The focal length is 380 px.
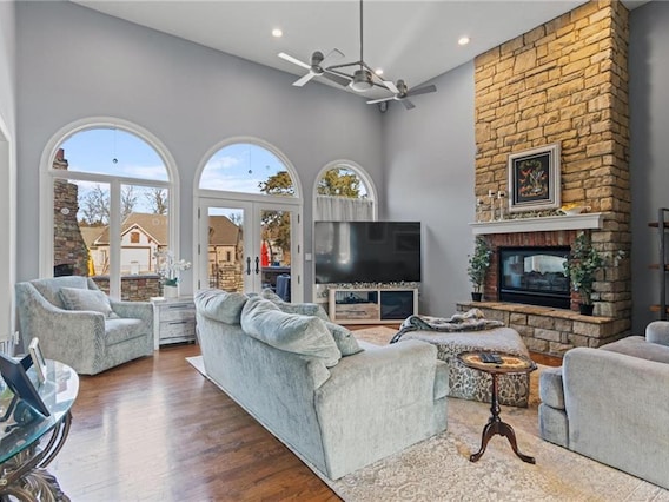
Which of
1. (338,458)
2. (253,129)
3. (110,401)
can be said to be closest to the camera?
(338,458)

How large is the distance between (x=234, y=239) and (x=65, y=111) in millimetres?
2678

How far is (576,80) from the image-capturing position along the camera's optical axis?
4729mm

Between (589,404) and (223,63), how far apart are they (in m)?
6.13

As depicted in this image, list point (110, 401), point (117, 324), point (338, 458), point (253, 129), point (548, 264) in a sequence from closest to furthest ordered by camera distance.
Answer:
point (338, 458) < point (110, 401) < point (117, 324) < point (548, 264) < point (253, 129)

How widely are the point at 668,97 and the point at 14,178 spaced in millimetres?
7455

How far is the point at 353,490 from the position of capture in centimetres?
200

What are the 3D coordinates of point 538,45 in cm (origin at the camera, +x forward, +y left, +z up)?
(512, -275, 277)

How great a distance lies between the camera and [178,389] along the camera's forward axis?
348 centimetres

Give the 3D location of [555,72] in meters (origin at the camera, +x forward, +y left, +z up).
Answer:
(4.94, -2.87, 2.32)

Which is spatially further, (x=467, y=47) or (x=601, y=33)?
(x=467, y=47)

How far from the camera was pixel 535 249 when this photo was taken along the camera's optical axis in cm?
524

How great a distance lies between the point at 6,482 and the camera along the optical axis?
4.53 feet

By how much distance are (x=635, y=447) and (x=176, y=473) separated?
2565 millimetres

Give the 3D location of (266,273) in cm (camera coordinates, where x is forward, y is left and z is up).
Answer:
(637, 113, -38)

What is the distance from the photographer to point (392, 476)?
2116mm

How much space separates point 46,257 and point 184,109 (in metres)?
2.65

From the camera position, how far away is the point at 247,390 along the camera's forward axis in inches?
112

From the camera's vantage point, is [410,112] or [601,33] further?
[410,112]

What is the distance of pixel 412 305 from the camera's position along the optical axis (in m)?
6.58

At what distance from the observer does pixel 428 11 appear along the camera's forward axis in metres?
4.75

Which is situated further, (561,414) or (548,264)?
(548,264)

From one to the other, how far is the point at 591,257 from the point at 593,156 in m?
1.22
